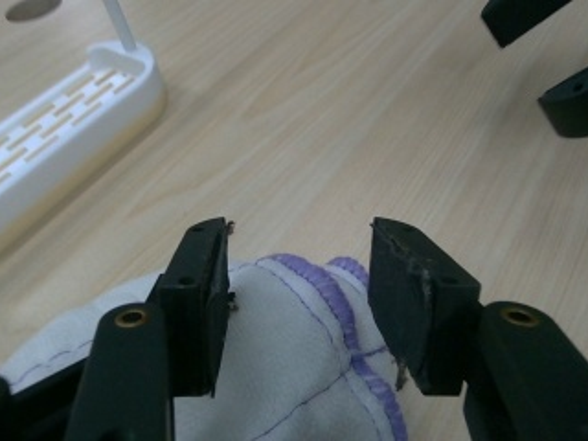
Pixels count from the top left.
the cloth at pixel x=293, y=366 depth from viewpoint: 10.7 cm
the spot at x=45, y=76 depth from viewpoint: 26.8 cm
the spot at x=493, y=160 depth from viewpoint: 19.7 cm
the spot at x=574, y=116 depth from viewpoint: 13.8 cm
the spot at x=329, y=219 depth from viewpoint: 18.2 cm
the spot at x=302, y=63 depth from viewpoint: 25.3 cm
sensor-to-spot at x=24, y=272 distance: 17.4 cm
3D dist the spot at x=329, y=219 to the cloth at pixel x=293, y=366: 8.7 cm
